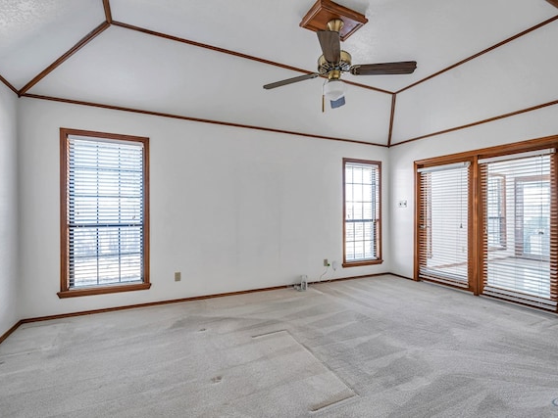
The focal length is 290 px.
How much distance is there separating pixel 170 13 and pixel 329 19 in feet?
4.91

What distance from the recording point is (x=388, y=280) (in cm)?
517

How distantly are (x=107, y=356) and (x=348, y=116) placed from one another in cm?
448

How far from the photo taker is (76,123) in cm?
343

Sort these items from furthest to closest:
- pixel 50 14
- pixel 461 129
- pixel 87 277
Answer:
pixel 461 129 > pixel 87 277 > pixel 50 14

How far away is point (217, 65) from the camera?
3.44 meters

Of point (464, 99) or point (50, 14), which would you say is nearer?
point (50, 14)

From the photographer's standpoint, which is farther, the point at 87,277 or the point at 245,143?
the point at 245,143

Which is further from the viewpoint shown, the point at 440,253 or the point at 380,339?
the point at 440,253

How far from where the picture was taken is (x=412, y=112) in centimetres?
473

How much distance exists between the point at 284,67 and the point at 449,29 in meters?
1.83

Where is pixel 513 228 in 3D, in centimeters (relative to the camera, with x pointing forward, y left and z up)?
(387, -312, -26)

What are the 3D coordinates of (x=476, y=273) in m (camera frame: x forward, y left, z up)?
(4.25, -2.89, -0.95)

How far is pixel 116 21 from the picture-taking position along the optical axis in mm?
2751

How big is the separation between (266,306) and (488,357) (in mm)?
2357

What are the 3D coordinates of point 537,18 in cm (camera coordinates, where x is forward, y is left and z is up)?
(284, -253, 187)

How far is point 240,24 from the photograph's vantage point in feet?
9.39

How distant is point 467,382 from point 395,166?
13.3 ft

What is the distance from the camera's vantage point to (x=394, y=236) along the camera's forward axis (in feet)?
18.3

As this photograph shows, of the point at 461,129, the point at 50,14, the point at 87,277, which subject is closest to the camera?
the point at 50,14

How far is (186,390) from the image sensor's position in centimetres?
208

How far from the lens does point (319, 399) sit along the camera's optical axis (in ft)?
6.45

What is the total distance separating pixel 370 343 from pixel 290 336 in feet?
2.55
